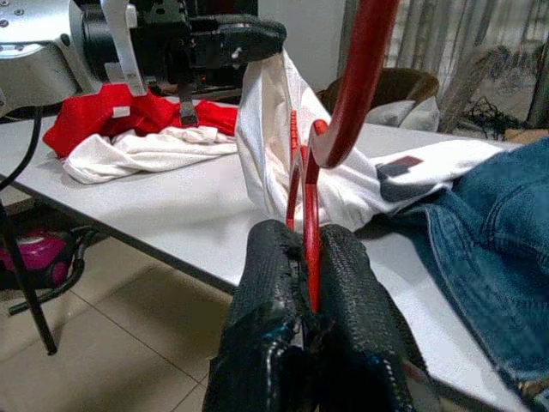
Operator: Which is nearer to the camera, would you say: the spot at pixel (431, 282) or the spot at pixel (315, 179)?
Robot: spot at pixel (315, 179)
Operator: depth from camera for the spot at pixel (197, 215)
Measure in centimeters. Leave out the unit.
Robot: 43.4
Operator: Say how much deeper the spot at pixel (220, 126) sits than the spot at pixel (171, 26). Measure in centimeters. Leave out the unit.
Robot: 45.9
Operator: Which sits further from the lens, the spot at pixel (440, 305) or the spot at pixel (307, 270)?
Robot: spot at pixel (440, 305)
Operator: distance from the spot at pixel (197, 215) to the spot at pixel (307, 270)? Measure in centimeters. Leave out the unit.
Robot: 37.5
